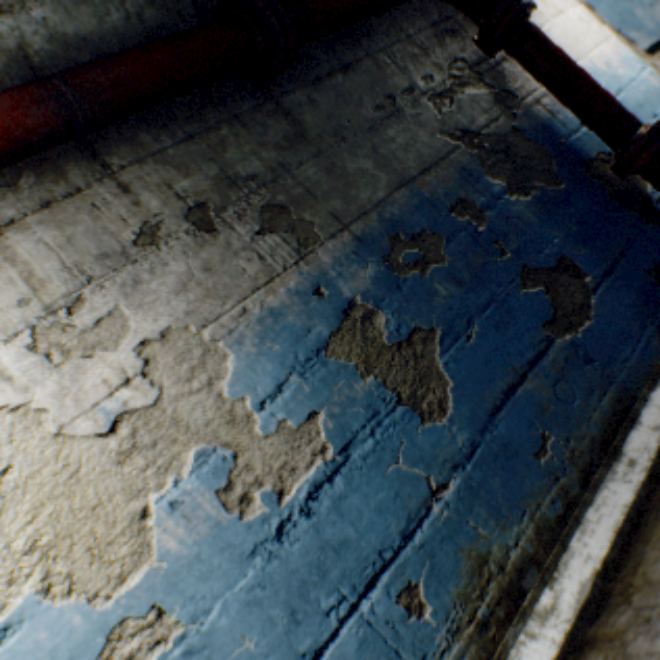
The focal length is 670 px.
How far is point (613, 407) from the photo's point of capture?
2832mm

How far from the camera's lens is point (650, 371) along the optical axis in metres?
3.02

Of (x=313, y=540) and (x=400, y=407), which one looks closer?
(x=313, y=540)

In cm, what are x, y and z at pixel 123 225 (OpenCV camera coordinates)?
(-72, -37, 242)

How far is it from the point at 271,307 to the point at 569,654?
5.03 feet

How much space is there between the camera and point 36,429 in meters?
2.00

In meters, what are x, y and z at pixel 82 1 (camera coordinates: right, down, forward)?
(-0.91, -1.23, 2.52)

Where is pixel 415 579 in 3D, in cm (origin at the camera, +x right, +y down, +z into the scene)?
(28, 81, 217)

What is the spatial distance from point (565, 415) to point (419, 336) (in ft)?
2.31

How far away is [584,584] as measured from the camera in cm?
228

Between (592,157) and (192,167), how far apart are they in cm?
234

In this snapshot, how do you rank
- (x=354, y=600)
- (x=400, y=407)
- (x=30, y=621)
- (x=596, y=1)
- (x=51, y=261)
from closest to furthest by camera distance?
(x=596, y=1) < (x=30, y=621) < (x=354, y=600) < (x=51, y=261) < (x=400, y=407)

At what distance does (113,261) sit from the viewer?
7.70 ft

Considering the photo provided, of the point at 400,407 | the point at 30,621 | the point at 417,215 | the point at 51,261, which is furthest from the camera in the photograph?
the point at 417,215

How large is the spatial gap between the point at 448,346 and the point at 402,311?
0.23 metres

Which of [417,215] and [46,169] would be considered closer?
[46,169]

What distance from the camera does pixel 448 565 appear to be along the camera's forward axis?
2230 millimetres

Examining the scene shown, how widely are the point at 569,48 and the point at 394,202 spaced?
86.9 inches

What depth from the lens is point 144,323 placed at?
2.27m

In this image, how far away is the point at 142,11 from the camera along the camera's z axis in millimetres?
2687

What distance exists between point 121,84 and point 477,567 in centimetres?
207

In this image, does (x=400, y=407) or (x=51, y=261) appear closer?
(x=51, y=261)

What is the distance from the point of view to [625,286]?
10.7 ft
